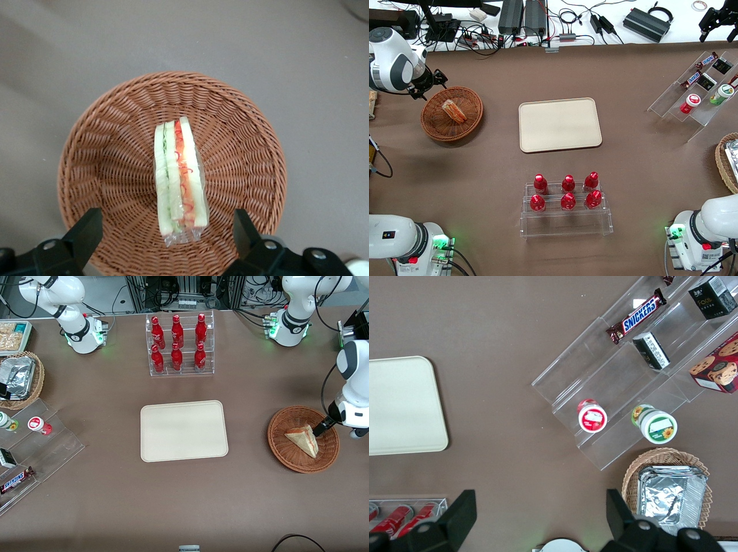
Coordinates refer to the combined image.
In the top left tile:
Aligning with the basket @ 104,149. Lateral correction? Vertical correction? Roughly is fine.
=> 104 mm to the left, 13 mm up.
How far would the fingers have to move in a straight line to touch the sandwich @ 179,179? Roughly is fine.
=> 76 mm.
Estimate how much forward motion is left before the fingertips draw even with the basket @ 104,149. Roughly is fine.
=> 162 mm.
